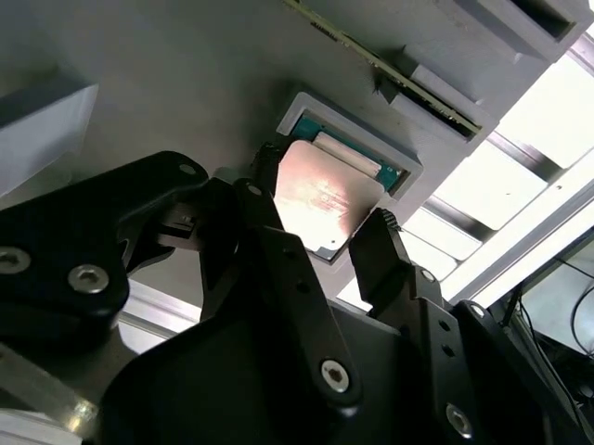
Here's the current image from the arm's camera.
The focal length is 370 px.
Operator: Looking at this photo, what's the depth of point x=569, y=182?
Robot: I'd say 16.5 centimetres.
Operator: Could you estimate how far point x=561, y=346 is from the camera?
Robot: The depth is 139.4 centimetres.
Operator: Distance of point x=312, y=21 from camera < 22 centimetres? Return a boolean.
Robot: True
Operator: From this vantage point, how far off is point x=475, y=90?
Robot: Roughly 13.7 centimetres.
